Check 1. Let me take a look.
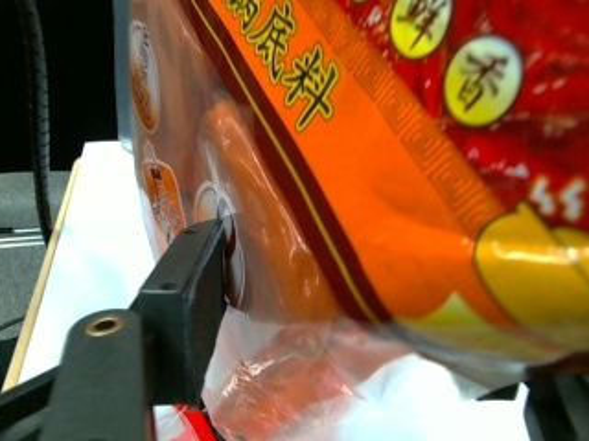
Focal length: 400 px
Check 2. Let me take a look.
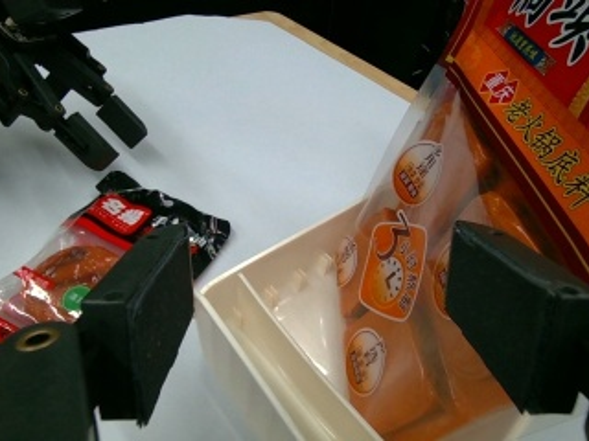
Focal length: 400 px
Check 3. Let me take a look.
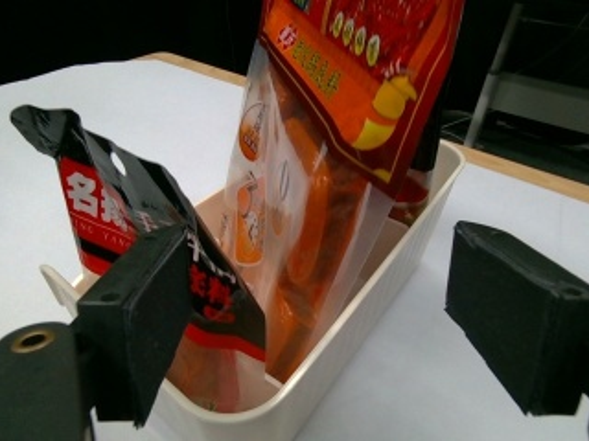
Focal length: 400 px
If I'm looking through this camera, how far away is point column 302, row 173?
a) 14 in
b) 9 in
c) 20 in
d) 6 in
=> d)
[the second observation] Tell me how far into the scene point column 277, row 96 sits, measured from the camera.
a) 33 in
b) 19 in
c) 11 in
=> b)
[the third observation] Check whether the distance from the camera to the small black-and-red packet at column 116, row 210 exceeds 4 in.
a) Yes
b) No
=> a)
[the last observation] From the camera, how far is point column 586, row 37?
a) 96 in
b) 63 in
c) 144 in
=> b)
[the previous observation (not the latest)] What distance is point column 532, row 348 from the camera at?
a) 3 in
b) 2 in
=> a)
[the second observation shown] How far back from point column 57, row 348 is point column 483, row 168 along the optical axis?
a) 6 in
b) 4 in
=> b)
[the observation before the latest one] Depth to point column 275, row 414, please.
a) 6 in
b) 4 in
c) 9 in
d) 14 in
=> a)
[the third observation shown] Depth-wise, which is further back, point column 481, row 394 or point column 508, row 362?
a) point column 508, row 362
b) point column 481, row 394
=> b)
